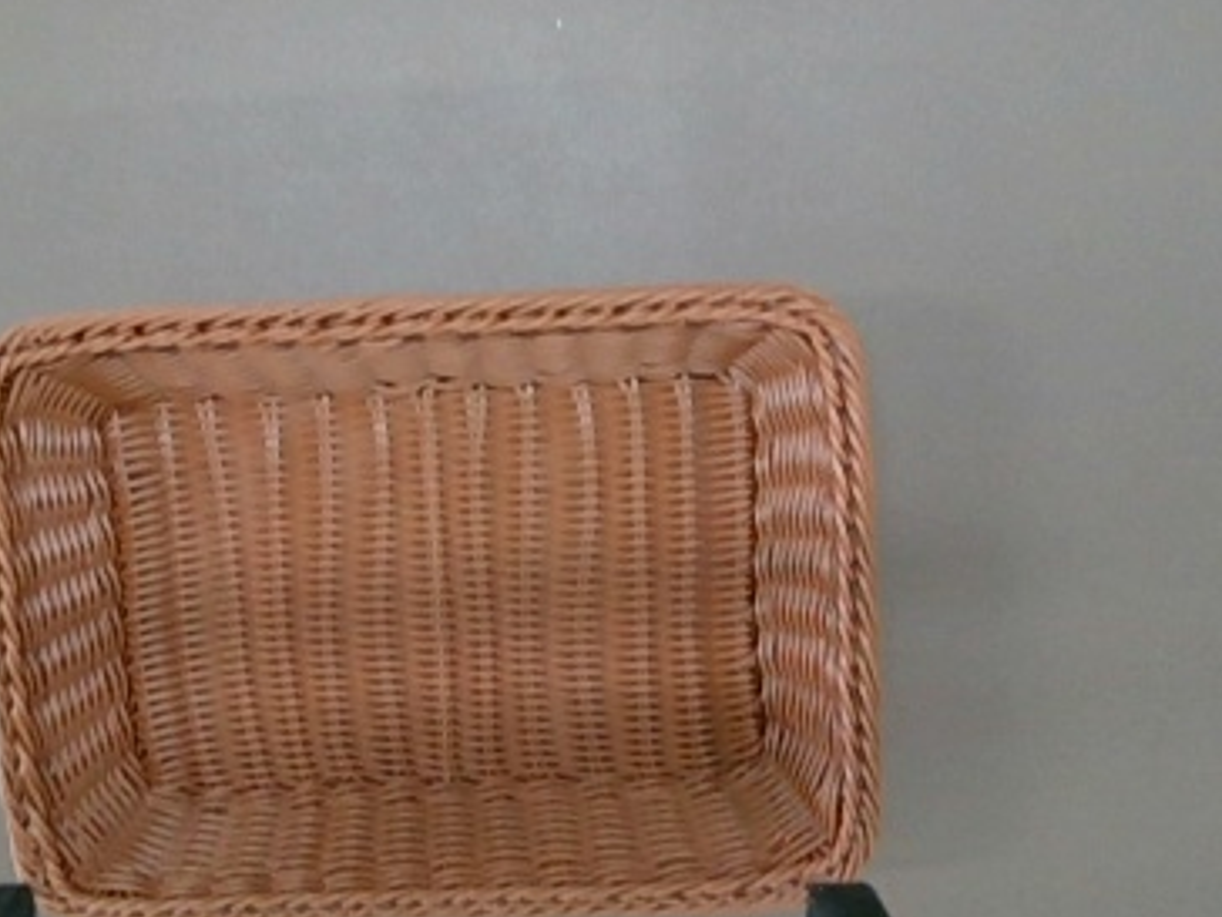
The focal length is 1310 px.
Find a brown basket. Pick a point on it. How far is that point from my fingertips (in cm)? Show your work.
Where the fingertips would meet: at (425, 913), depth ≈ 16.4 cm
Brown basket: at (414, 320), depth ≈ 48.9 cm
Forward = object depth − fingertip depth = 48.9 − 16.4 = 32.5 cm
Right of the fingertips ≈ -2.4 cm
Down from the fingertips ≈ -10.0 cm
Distance = √(forward² + right² + down²) = √(32.5² + (-2.4)² + (-10.0)²) = 34.1 cm
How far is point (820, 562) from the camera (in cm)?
50.4
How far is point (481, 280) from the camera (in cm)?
54.8
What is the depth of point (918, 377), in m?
0.547
